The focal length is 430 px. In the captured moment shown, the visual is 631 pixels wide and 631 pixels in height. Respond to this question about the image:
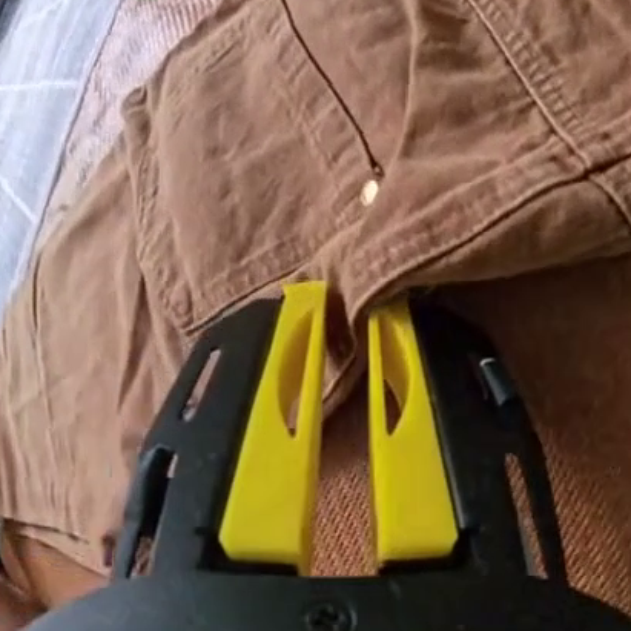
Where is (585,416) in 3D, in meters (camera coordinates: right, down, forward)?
(0.102, 0.040, 0.142)

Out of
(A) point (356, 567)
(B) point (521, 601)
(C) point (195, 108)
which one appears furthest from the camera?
(C) point (195, 108)

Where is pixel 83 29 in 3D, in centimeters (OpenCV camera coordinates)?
(-37.9, -43.8, 54.1)

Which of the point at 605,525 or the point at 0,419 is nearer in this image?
the point at 605,525

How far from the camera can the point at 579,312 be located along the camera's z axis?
0.146m

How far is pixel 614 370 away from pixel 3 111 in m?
1.241

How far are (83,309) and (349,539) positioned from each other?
30.9 cm

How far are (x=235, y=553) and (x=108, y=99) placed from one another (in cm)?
51.0

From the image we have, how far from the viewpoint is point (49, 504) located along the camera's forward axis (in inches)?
16.38

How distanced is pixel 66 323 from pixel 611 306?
1.442 ft

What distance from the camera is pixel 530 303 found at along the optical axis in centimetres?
15.7

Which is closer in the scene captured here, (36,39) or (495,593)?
(495,593)

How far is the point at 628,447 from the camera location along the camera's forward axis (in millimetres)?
132

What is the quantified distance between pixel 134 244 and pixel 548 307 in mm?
290

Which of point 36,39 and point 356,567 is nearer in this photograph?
point 356,567

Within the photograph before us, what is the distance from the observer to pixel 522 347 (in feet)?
0.517

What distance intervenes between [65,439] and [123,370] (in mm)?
149

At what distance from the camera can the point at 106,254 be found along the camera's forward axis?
35.3cm

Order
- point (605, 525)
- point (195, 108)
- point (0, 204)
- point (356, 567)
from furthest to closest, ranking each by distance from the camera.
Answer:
point (0, 204) → point (195, 108) → point (356, 567) → point (605, 525)

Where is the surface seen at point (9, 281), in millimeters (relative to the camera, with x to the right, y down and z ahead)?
(-465, -45, 569)

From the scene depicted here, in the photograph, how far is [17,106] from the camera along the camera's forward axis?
29.35 inches

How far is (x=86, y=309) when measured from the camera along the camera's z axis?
0.364 m

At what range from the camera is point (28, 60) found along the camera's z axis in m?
0.768
